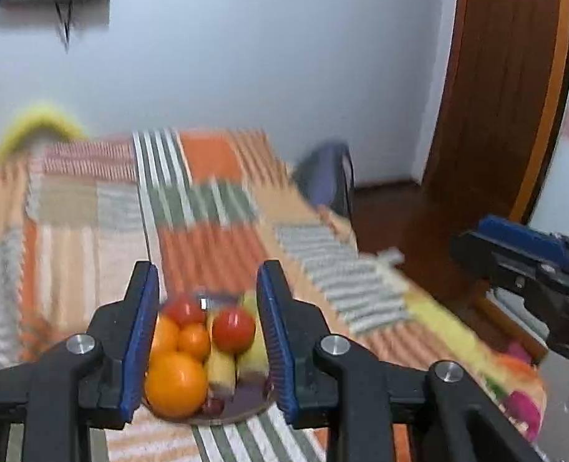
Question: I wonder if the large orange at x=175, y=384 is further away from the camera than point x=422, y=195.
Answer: No

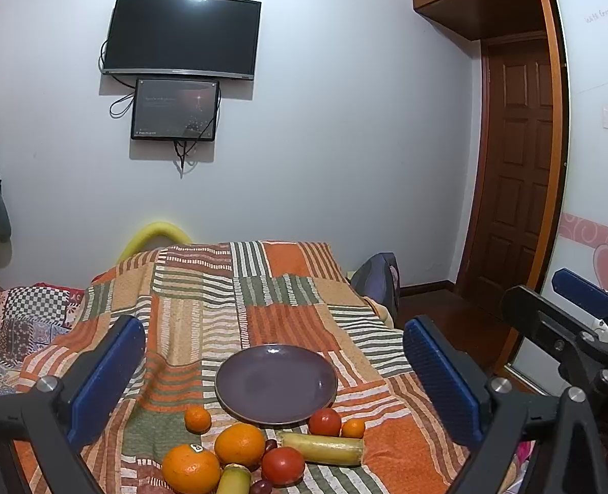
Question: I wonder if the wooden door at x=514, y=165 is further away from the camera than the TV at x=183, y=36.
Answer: Yes

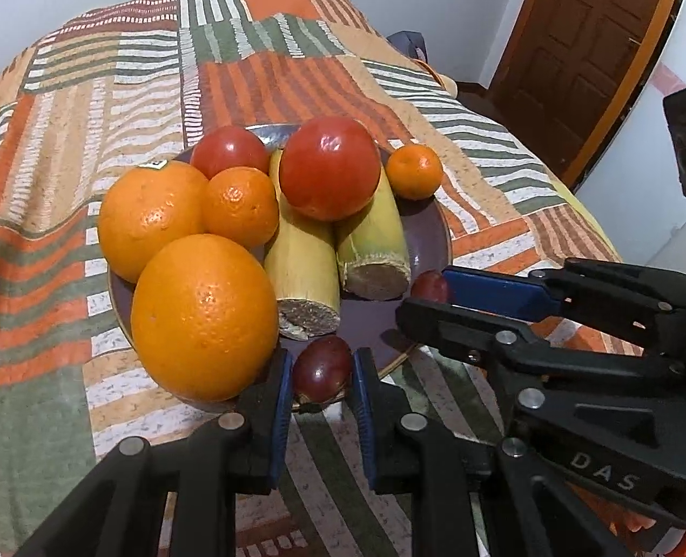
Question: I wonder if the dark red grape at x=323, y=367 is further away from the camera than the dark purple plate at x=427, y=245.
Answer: No

